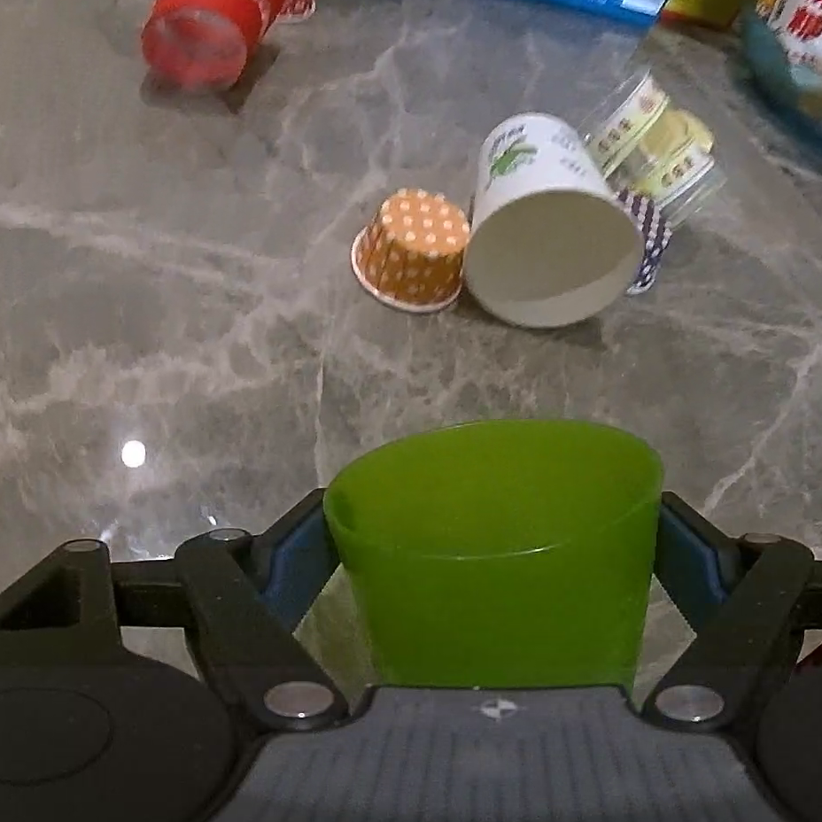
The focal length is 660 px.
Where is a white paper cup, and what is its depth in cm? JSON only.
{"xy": [546, 230], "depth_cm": 25.0}
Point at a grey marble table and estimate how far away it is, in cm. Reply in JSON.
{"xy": [139, 275], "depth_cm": 22.3}
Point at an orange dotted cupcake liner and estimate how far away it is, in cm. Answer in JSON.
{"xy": [414, 248], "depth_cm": 24.5}
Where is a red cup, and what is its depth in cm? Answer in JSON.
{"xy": [210, 9], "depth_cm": 25.2}
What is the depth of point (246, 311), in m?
0.234
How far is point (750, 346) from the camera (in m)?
0.341
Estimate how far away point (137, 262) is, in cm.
22.6
